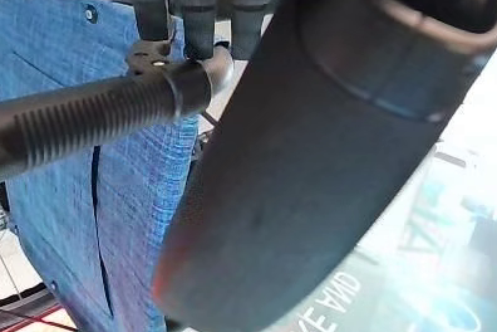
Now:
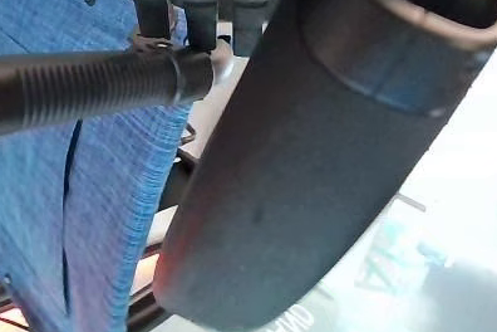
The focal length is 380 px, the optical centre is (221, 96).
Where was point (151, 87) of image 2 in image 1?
[149, 109]
